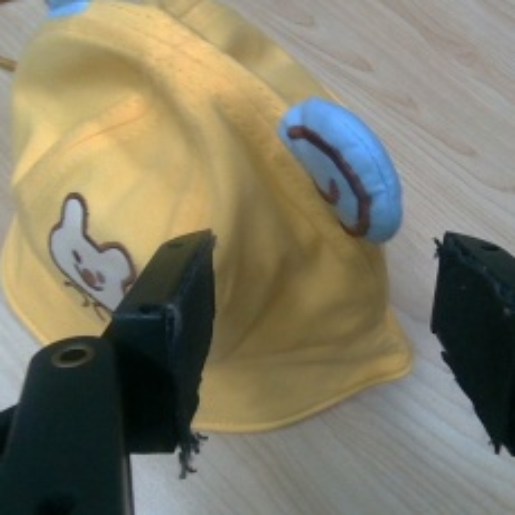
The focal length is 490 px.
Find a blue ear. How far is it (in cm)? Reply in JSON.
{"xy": [328, 139], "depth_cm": 12.0}
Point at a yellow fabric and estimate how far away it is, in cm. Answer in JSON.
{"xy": [157, 86], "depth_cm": 14.3}
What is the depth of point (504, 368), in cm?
7.8
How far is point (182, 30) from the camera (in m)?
0.137
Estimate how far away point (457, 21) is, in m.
0.336
